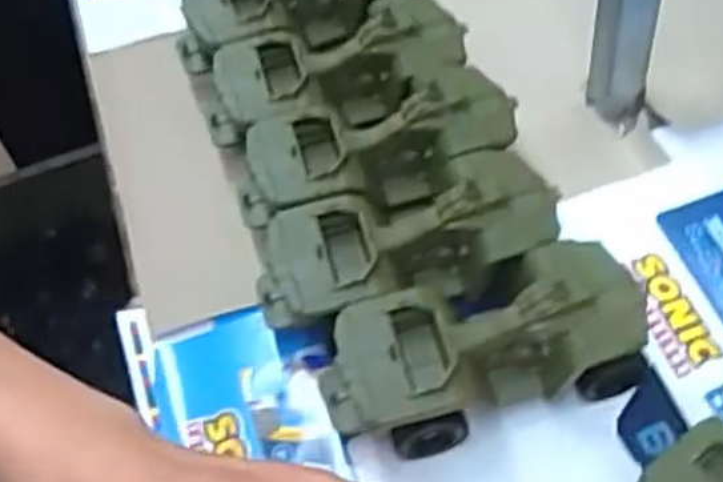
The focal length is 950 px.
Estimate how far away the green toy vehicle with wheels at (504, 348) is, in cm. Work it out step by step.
Opposite edges: (324, 400), (645, 301)
Actual size ≈ 19.7 cm
Size in pixels = √((645 - 324)² + (400 - 301)²) = 336 px
Depth = focal length × actual size / size in pixels = 950 × 19.7 / 336 = 55.7 cm
